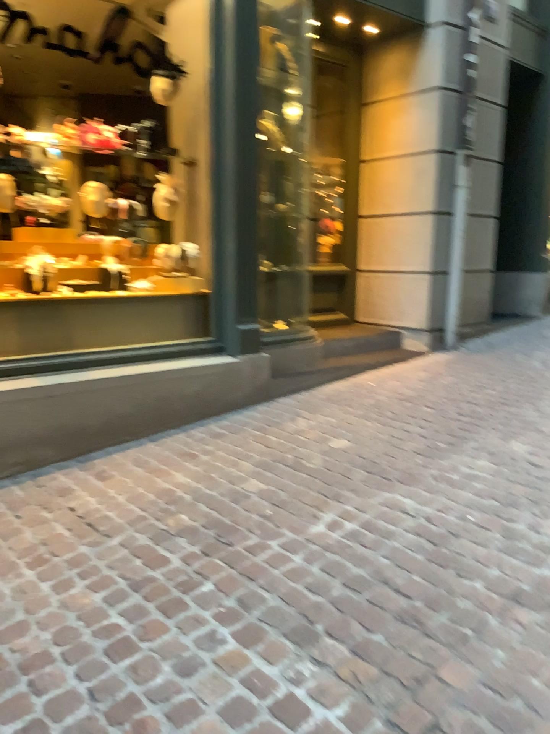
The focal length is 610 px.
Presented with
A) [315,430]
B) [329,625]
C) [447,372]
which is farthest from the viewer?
[447,372]

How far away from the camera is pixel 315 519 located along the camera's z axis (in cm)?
251

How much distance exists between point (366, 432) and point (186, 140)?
231 centimetres

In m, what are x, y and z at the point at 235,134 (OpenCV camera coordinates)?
(-0.24, -1.36, 3.72)

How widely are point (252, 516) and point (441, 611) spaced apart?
90cm

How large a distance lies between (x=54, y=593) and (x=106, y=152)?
2664 millimetres

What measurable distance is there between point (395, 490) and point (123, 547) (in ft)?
3.91

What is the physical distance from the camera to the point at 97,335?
361cm

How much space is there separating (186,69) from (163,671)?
3.65 meters

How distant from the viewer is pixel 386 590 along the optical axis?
202 cm

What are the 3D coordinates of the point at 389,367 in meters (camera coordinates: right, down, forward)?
(0.89, 0.06, 4.70)

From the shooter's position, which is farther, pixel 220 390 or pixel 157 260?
pixel 157 260

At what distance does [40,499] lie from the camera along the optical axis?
279 cm

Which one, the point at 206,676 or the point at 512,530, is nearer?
the point at 206,676

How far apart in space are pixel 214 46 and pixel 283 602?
3.19 meters

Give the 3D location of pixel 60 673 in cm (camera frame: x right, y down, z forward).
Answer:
(-60, 88, 171)

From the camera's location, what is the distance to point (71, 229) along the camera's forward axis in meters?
3.82

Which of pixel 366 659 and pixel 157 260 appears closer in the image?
pixel 366 659

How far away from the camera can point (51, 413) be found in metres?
3.19

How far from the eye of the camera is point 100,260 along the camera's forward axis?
12.9 ft

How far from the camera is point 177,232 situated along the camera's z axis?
424 cm

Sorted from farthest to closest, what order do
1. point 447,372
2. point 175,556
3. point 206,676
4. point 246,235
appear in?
point 447,372 > point 246,235 > point 175,556 > point 206,676

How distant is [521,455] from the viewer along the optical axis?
3.03m
